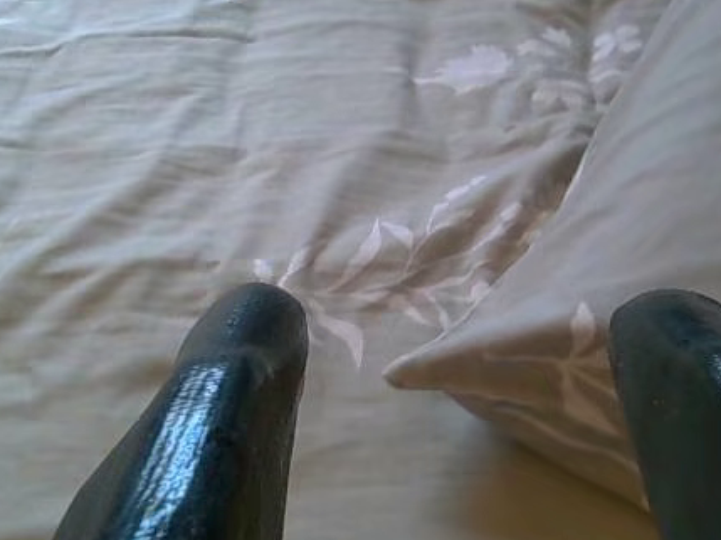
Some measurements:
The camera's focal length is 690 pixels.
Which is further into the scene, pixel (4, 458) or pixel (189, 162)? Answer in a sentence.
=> Between pixel (189, 162) and pixel (4, 458), the one that lies farther from the camera is pixel (189, 162).
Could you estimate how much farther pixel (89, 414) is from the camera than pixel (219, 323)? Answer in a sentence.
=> The additional distance from the camera to pixel (89, 414), beyond pixel (219, 323), is 10.7 inches.
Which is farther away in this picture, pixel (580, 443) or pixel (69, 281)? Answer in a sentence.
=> Comparing how far pixel (580, 443) and pixel (69, 281) are from the camera, the farther is pixel (69, 281).
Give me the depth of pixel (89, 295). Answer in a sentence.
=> The image puts pixel (89, 295) at a depth of 15.9 inches.
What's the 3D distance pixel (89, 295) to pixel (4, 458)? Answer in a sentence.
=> The 3D distance between pixel (89, 295) and pixel (4, 458) comes to 3.9 inches.
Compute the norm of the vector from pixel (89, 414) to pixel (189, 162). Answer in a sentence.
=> Measured point to point, pixel (89, 414) and pixel (189, 162) are 7.4 inches apart.
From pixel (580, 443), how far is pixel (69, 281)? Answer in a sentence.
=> The estimated distance from pixel (69, 281) to pixel (580, 443) is 11.9 inches.
